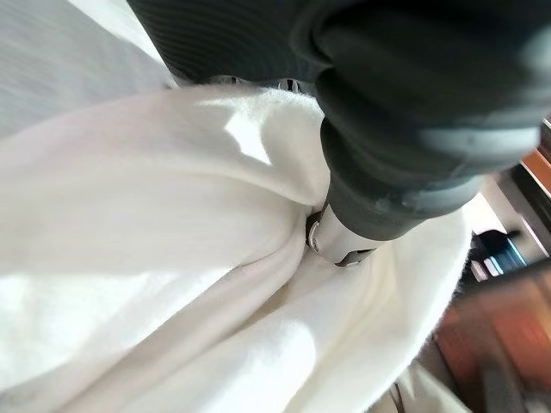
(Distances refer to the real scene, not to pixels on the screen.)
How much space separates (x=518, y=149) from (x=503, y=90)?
0.66 inches

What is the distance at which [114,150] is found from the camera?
8.8cm

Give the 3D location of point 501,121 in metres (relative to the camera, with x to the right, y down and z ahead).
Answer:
(0.042, -0.019, 0.051)

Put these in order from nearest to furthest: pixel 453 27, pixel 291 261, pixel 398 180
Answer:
pixel 453 27 < pixel 398 180 < pixel 291 261

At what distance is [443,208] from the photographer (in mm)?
74

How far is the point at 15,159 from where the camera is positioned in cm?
8.4

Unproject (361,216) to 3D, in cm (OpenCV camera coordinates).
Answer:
(2.5, -0.1, 8.4)

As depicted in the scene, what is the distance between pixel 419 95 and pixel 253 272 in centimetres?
6.7

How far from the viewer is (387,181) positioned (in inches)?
2.80

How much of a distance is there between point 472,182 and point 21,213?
0.138 metres

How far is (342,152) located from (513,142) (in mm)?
38

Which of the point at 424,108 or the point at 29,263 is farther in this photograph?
the point at 29,263

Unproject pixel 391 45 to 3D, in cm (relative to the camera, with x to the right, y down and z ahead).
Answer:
(1.9, -3.1, 4.8)

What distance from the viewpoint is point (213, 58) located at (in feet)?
0.267

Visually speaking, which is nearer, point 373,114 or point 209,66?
point 373,114

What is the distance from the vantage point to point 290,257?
95 millimetres

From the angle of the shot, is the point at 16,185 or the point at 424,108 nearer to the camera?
the point at 424,108

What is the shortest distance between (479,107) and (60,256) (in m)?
0.125

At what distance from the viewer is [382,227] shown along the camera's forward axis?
8.6 cm

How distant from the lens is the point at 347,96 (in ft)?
0.195

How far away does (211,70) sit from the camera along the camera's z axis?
86mm

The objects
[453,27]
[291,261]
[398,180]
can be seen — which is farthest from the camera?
[291,261]
